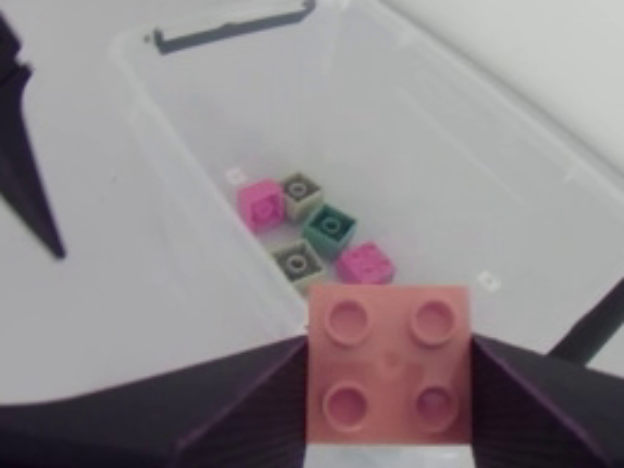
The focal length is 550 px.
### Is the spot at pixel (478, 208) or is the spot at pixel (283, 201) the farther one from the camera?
The spot at pixel (283, 201)

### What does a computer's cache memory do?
Cache memory keeps frequently used data close to the processor so it can be reached quickly.

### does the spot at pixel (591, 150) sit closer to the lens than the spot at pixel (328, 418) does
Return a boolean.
False

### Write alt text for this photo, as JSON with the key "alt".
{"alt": "A gripper holds a toy brick above a translucent plastic bin with a few small bricks inside."}

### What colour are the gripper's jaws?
The gripper's jaws are black.

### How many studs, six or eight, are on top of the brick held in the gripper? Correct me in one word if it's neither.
Four

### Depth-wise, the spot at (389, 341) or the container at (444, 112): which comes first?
The spot at (389, 341)

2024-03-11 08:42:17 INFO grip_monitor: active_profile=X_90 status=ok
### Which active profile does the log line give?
The log line gives the active profile as X_90.

